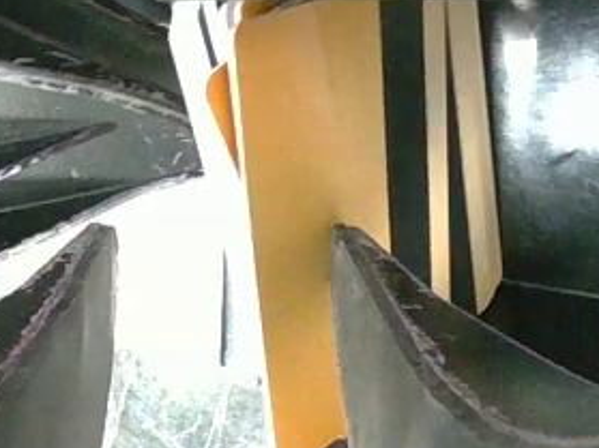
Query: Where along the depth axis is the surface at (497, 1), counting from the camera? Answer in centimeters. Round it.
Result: Roughly 17 cm from the viewpoint.
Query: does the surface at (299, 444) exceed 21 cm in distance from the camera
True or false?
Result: false
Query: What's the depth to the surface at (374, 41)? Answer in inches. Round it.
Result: Roughly 6 in from the viewpoint.
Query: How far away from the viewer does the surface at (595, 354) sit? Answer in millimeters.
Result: It's roughly 187 mm from the lens.
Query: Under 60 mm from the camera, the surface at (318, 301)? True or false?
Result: false
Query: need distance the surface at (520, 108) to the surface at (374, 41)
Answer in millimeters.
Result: 50 mm or so.
